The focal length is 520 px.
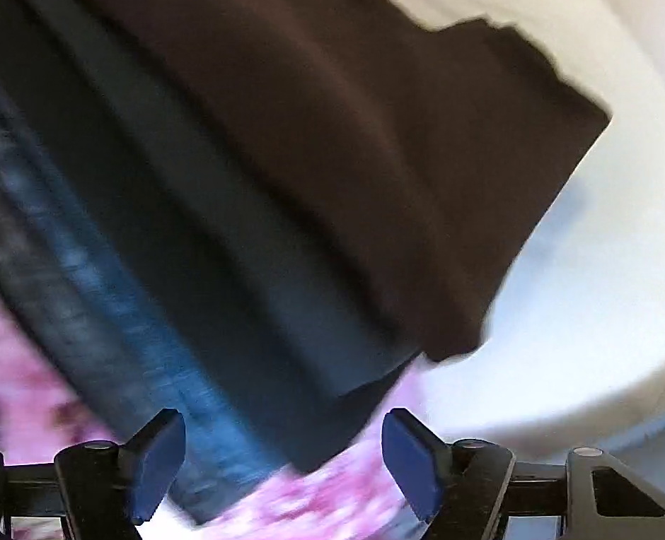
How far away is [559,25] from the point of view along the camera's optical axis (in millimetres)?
444

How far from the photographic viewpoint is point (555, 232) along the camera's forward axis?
0.388 m

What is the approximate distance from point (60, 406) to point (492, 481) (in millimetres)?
293

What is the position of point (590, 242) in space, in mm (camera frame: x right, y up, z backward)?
(201, 23, -373)

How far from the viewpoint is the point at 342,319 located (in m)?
0.247

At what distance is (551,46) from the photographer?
0.436m

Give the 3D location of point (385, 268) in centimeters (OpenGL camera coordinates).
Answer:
(2.3, 0.1, -23.3)

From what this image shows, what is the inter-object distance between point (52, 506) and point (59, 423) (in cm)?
25.5

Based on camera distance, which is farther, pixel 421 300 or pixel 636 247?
pixel 636 247

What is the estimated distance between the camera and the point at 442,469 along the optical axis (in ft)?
0.298

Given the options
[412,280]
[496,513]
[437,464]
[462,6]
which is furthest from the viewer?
[462,6]

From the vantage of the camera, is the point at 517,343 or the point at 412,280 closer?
the point at 412,280

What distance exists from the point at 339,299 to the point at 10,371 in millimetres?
216

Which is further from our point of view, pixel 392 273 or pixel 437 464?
pixel 392 273

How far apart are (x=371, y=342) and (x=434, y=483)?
0.531 ft

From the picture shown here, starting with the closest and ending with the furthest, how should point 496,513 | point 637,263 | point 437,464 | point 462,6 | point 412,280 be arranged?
1. point 496,513
2. point 437,464
3. point 412,280
4. point 637,263
5. point 462,6

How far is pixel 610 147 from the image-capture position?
0.383 m

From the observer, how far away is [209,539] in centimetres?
33.0

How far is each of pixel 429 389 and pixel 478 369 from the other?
47mm

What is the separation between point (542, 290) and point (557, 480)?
334 millimetres

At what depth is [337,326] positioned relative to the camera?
9.75 inches

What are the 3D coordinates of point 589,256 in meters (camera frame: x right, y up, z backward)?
(0.199, 0.012, -0.372)

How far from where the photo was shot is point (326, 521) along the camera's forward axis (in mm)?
373
